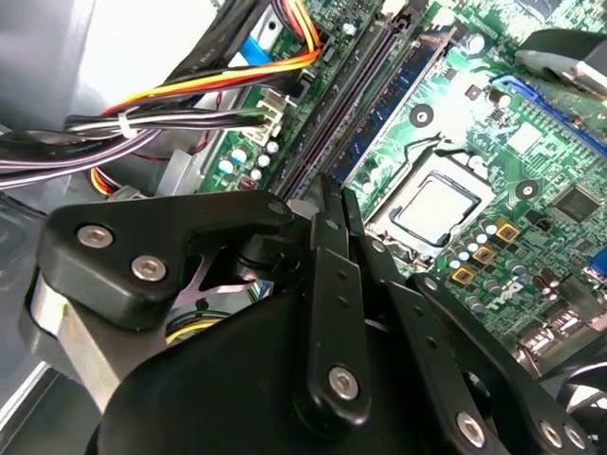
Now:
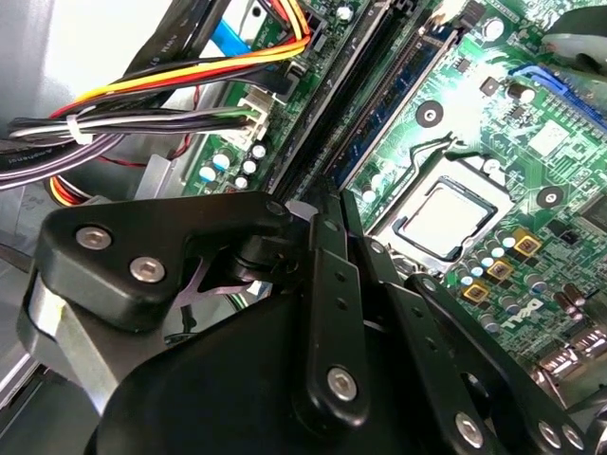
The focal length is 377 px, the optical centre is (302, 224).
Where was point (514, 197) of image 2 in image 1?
[496, 189]
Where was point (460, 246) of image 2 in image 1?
[448, 233]
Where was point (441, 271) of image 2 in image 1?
[432, 256]
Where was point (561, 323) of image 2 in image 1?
[539, 305]
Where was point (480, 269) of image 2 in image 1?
[466, 254]
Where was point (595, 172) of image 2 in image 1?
[565, 168]
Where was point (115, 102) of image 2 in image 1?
[156, 103]
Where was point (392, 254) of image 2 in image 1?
[388, 241]
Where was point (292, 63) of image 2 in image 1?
[303, 71]
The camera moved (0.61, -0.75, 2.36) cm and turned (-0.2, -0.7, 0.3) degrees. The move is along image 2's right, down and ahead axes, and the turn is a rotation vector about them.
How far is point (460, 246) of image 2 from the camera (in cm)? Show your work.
Same point in image 1: (448, 233)
Lens distortion: small
With the camera's turn undone = (448, 233) rotated by (0.2, 0.7, -0.3) degrees = (453, 231)
Disparity in y = 231 − 246 = -15 px
Pixels from centre = 231 − 224 = 7 px
Depth = (focal length × move down − pixels from centre × move ahead) / disparity = (377 × (-0.75) − 7 × 2.36) / (-15) = (-282.75 − 16.52) / (-15) = -299.27 / (-15) = 20.0 cm
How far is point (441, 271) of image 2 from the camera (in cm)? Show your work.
Same point in image 1: (432, 256)
Lens distortion: small
With the camera's turn undone = (432, 256) rotated by (0.2, 0.7, -0.3) degrees = (437, 254)
Disparity in y = 254 − 271 = -17 px
Pixels from centre = 254 − 224 = 30 px
Depth = (focal length × move down − pixels from centre × move ahead) / disparity = (377 × (-0.75) − 30 × 2.36) / (-17) = (-282.75 − 70.8) / (-17) = -353.55 / (-17) = 20.8 cm
